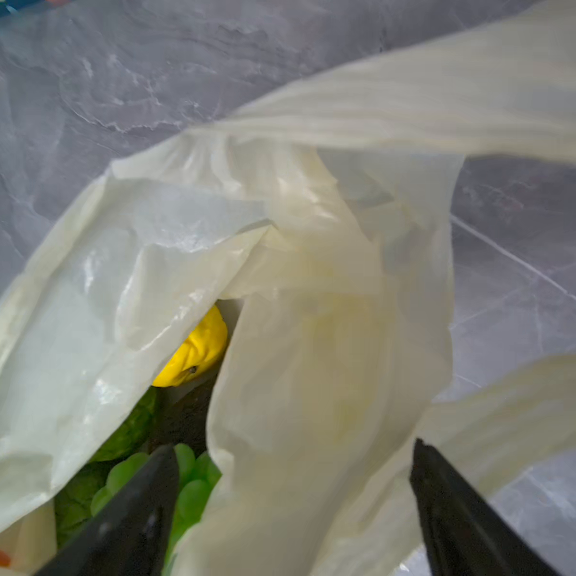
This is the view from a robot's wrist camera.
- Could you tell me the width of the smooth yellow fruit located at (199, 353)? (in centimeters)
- 2.5 cm
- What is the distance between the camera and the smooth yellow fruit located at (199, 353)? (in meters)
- 0.222 m
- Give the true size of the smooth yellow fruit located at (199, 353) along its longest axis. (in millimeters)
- 55 mm
